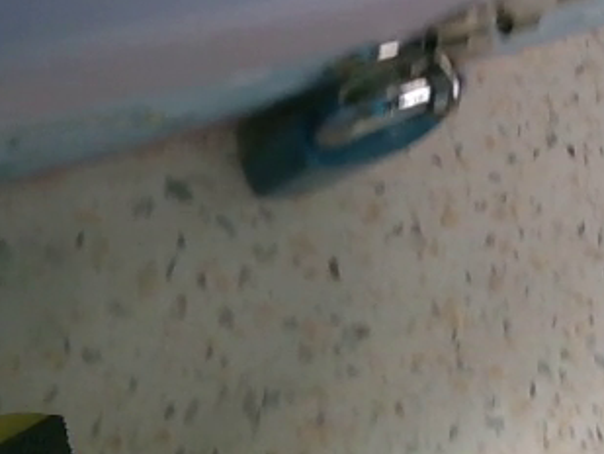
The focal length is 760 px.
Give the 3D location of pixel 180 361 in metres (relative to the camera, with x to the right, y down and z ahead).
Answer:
(-0.018, 0.021, 0.123)

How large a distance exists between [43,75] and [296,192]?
8.1 centimetres

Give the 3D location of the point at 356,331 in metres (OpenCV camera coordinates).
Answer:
(0.010, 0.018, 0.134)

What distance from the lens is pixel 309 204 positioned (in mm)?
133

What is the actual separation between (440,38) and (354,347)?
0.213ft

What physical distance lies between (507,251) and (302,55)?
3.55 inches

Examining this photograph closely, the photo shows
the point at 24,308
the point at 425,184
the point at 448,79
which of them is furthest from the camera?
the point at 425,184

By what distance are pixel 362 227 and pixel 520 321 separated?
0.126 feet

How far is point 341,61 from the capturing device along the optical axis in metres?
0.094

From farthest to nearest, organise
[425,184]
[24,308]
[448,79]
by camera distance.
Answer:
[425,184]
[24,308]
[448,79]

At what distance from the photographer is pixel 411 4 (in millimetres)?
62

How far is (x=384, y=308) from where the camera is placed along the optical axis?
136mm

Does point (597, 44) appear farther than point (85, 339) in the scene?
Yes

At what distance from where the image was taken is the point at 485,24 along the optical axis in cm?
8.2

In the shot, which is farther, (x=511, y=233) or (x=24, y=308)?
(x=511, y=233)

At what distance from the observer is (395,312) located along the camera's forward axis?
0.449 ft

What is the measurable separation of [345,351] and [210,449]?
0.027 m

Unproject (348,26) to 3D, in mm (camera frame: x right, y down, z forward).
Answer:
(4, -17, 62)

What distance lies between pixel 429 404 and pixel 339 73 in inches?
2.65

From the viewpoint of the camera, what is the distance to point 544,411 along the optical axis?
146 mm

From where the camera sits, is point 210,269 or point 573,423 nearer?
point 210,269

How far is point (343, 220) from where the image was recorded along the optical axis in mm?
135

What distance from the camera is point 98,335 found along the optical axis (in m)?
0.120
